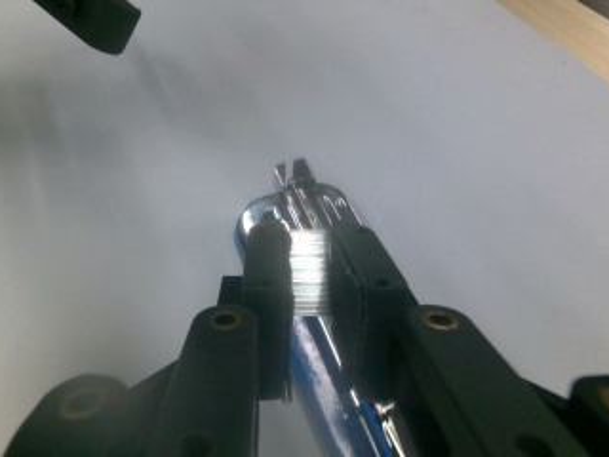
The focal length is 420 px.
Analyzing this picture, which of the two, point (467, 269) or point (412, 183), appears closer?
point (467, 269)

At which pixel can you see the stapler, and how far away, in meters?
(305, 273), 0.092 meters

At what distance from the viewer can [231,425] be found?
4.8cm

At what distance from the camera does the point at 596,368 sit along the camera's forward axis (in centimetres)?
17.5

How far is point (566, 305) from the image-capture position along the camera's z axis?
0.625ft

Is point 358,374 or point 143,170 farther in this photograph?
point 143,170

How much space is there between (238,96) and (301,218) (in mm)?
131

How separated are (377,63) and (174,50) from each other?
0.146m

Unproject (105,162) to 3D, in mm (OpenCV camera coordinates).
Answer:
(-115, -38, 229)

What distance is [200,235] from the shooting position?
204 millimetres

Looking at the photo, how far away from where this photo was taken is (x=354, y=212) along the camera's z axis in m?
0.210

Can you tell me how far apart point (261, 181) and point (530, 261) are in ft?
0.450

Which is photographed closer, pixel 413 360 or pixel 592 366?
pixel 413 360

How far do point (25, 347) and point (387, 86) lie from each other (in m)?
0.249

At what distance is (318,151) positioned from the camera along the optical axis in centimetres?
23.9

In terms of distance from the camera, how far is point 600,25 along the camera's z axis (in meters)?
0.352

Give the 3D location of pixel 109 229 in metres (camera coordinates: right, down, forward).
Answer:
(-0.100, 0.000, 0.203)

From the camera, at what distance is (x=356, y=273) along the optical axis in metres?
0.078
